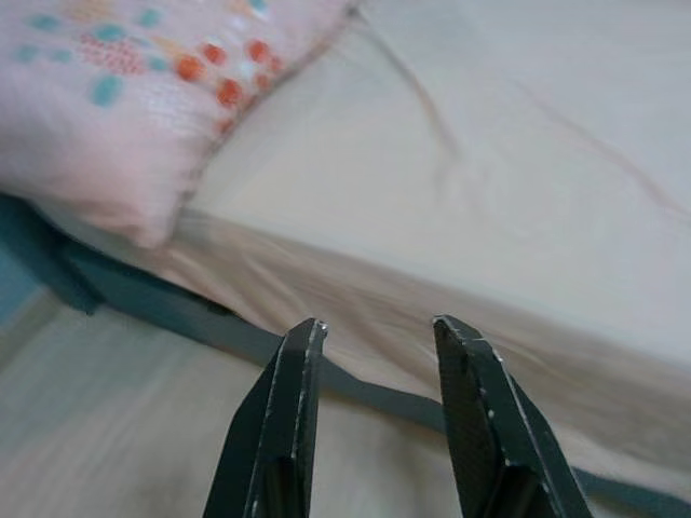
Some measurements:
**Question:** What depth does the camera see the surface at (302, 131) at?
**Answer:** 56 centimeters

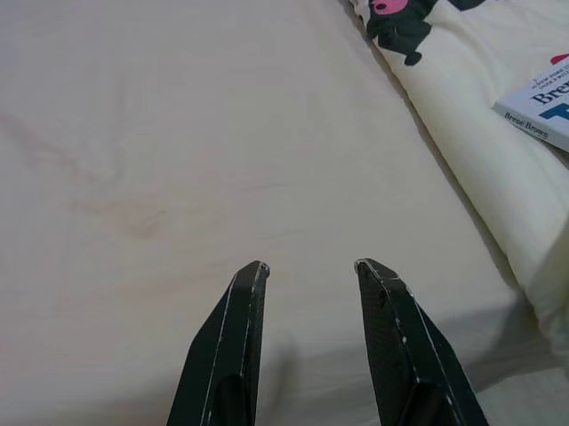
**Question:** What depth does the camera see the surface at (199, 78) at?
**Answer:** 39 centimeters

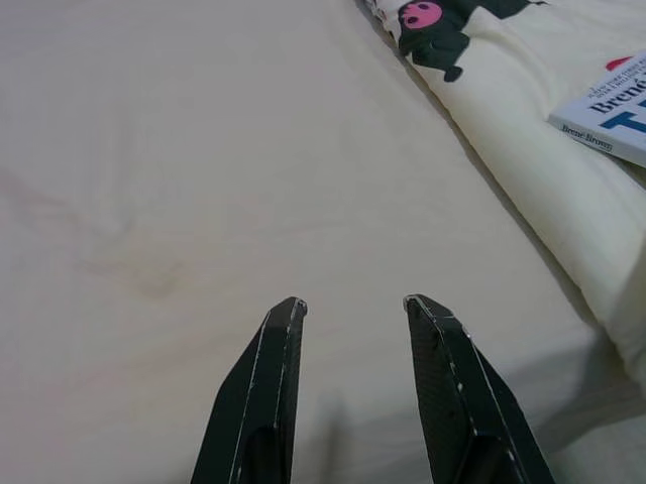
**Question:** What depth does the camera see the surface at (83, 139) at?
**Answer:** 36 centimeters

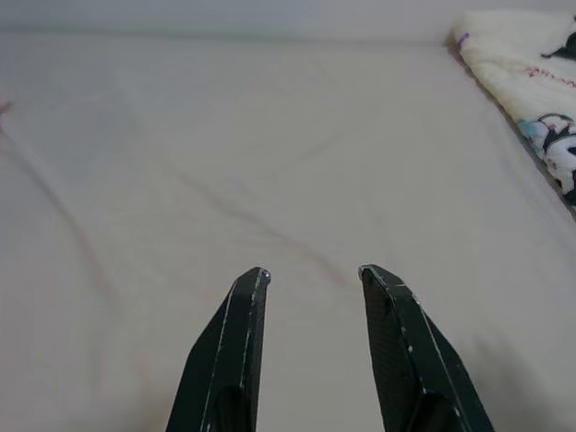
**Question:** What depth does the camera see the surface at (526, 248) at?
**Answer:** 48 centimeters

